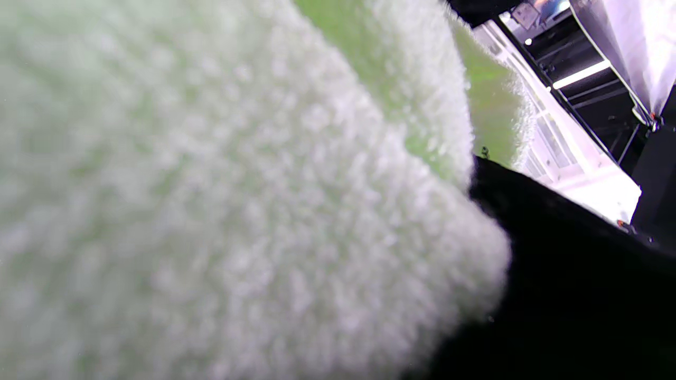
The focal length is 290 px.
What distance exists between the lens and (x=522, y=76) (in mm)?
837

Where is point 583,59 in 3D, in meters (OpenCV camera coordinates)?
(3.817, -1.957, 4.222)

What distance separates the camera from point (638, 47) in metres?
1.156

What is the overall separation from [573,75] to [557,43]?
97.4 cm

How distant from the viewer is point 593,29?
1116mm

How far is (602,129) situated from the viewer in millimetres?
3493

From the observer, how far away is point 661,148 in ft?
8.311

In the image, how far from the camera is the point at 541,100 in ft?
2.770

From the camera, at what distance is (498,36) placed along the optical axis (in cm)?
83.8

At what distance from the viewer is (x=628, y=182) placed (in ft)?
3.094

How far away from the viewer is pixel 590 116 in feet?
12.196

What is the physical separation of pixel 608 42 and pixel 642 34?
187 mm

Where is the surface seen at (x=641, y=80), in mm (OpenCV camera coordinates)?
(1306, -461, 1168)

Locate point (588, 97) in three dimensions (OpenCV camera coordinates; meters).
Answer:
(3.467, -1.244, 3.779)

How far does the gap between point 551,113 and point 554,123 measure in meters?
0.033

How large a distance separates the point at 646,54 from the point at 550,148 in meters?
0.846
